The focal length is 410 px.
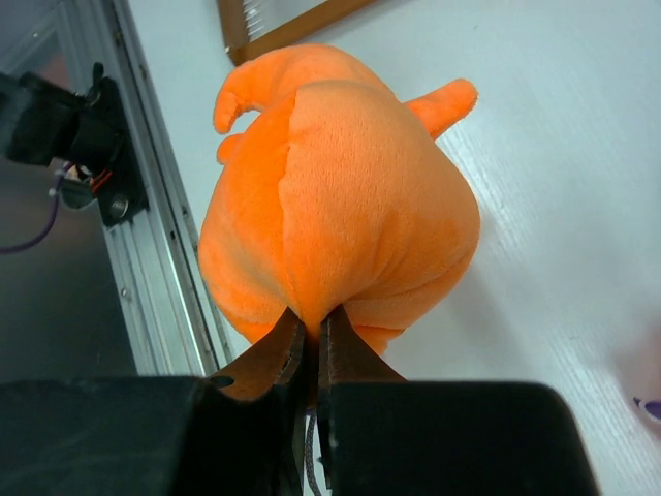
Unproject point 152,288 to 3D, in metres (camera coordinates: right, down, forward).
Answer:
(-0.206, 0.043, 0.464)

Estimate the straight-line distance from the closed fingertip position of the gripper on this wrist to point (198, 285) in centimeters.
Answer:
32.6

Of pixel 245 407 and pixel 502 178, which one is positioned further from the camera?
pixel 502 178

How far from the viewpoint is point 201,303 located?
43.6 cm

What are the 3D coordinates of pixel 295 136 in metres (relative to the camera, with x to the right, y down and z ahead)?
(-0.011, -0.035, 0.125)

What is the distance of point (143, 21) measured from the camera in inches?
20.83

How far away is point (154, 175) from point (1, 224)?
30.6 centimetres

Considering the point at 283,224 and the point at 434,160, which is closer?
the point at 283,224

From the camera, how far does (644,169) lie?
0.290m

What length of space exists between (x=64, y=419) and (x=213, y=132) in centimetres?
46.3

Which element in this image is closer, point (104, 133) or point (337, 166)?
point (337, 166)

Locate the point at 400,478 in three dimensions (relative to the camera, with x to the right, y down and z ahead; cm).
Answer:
(0.5, 1.6, 2.9)

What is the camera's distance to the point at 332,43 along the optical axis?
407mm

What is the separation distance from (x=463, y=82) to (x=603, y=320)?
0.209 metres

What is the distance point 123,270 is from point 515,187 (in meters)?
0.433

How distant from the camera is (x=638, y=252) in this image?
0.936ft

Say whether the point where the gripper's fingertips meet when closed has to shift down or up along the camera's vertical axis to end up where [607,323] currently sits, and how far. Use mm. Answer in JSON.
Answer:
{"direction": "down", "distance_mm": 33}

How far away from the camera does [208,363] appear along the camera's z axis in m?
0.423

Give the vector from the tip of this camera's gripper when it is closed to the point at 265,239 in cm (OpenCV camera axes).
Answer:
(-1.4, -2.3, -3.1)

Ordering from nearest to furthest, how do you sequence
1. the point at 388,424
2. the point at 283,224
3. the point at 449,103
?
1. the point at 388,424
2. the point at 283,224
3. the point at 449,103

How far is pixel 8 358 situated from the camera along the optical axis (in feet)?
1.808

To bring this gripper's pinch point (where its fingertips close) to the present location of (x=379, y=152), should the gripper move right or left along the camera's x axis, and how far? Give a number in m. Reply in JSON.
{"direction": "right", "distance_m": 0.019}

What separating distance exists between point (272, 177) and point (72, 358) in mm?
509

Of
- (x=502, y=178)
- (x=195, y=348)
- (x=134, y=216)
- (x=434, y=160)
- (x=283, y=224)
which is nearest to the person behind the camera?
(x=283, y=224)

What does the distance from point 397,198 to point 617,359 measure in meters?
0.256

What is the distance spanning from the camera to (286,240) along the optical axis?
114 mm

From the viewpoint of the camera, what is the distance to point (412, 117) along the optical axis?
14.2cm
